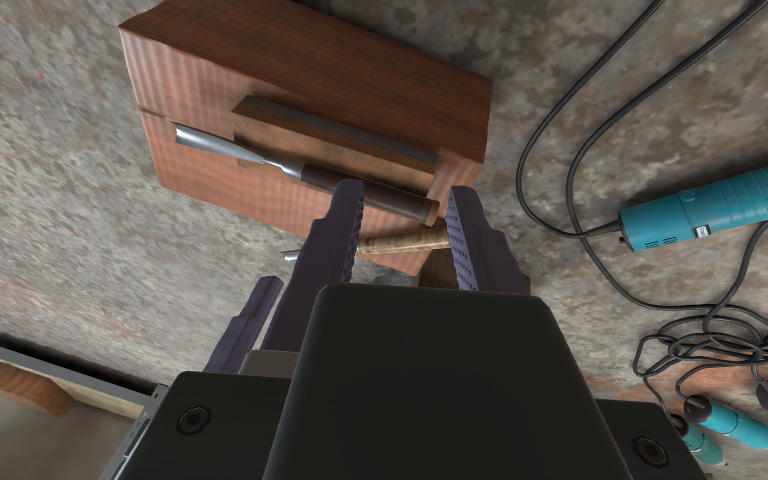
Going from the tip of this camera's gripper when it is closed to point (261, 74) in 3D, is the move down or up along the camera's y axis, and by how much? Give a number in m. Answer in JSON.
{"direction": "up", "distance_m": 0.102}

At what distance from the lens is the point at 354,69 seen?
0.313 m

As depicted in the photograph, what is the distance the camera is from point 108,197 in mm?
672

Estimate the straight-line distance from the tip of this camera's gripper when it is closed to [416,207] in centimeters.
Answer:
10.1

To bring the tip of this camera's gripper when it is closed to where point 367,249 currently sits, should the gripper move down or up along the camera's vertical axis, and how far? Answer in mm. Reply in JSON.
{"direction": "down", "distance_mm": 27}

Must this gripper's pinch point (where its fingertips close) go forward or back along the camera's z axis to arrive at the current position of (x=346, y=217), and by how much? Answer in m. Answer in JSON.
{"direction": "back", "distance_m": 0.034}

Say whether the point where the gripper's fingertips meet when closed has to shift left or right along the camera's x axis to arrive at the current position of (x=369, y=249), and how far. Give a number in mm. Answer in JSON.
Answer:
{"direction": "left", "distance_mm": 23}

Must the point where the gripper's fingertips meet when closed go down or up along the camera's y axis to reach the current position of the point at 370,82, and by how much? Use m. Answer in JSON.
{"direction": "up", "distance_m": 0.110}

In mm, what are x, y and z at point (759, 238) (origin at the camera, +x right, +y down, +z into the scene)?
(426, -2, 430)

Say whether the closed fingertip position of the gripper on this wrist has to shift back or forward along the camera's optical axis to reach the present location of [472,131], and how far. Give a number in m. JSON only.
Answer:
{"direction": "forward", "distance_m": 0.134}

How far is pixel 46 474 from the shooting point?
162.2cm

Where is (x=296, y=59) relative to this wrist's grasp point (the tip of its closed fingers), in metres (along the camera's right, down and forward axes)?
(-0.079, -0.125, 0.132)

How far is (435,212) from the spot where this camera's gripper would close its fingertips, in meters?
0.103

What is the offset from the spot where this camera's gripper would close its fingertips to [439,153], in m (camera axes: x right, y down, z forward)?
(0.032, -0.046, 0.113)

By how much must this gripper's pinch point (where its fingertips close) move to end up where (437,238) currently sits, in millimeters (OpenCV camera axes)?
(36, 16, 157)

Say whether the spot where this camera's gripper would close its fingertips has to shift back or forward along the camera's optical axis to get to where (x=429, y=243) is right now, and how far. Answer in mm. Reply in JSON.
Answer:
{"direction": "forward", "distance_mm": 161}

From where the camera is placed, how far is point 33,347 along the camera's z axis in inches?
64.83

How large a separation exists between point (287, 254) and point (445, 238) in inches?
7.28
